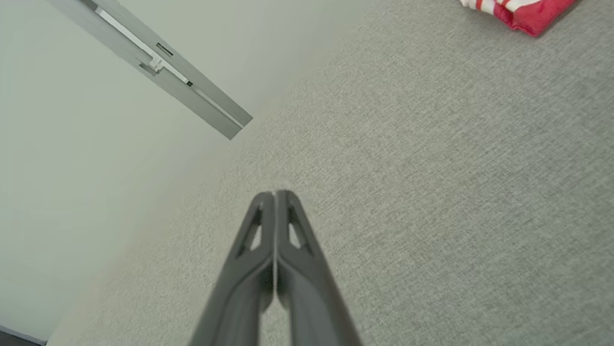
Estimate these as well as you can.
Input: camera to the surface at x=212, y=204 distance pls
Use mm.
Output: Its depth is about 394 mm.
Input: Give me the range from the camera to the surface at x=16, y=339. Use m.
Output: 1.091 m, roughly.
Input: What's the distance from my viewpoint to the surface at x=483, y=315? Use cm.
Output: It's 17.0 cm away.
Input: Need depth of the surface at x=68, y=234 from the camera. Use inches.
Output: I'd say 35.1 in.
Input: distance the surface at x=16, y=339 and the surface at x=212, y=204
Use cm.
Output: They're about 122.0 cm apart.
